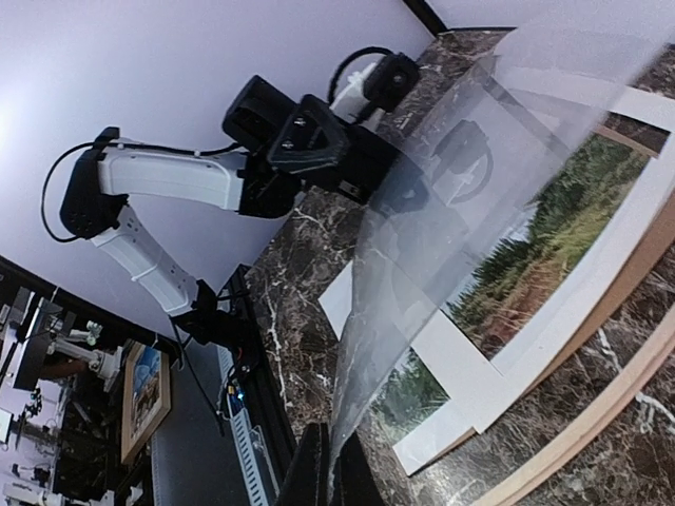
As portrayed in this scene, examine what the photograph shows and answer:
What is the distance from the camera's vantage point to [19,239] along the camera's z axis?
1.958 feet

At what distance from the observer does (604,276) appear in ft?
0.82

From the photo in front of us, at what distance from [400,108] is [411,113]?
1.79 inches

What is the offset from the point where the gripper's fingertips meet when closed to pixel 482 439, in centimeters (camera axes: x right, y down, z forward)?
(13.8, 11.3, 18.0)

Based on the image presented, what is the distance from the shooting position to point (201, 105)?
0.64 meters

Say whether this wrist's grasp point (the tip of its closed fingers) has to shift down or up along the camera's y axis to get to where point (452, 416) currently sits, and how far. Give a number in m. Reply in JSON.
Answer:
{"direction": "down", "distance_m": 0.100}

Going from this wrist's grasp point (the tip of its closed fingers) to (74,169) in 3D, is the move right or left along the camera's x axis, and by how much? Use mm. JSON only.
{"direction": "left", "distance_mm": 303}

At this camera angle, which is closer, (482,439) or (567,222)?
(482,439)

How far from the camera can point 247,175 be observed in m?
0.39

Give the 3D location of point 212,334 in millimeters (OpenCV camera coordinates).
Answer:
(-198, 138, 589)

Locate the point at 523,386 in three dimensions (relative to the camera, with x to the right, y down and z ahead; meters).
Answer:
(0.168, 0.114, 0.266)

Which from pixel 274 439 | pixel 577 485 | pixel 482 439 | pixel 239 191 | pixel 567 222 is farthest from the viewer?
pixel 274 439

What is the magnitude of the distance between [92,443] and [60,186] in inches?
118.11

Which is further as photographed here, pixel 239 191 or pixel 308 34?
pixel 308 34

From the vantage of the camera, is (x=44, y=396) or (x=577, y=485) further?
(x=44, y=396)

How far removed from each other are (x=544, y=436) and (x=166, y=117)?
0.75 metres

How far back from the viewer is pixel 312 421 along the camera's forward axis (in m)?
0.43

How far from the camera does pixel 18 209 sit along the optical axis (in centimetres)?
57.0

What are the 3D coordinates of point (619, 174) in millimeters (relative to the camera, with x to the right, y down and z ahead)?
(288, -78, 271)

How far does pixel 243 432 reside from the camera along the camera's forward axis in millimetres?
522

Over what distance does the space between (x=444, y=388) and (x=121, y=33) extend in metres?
0.76

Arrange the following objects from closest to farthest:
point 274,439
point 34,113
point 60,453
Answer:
1. point 274,439
2. point 34,113
3. point 60,453

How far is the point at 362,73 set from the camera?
30.1cm

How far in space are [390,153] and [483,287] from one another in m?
0.16

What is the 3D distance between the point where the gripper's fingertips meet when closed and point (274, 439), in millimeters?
437

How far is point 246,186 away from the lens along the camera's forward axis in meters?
0.40

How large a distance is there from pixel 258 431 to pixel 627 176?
57.4 centimetres
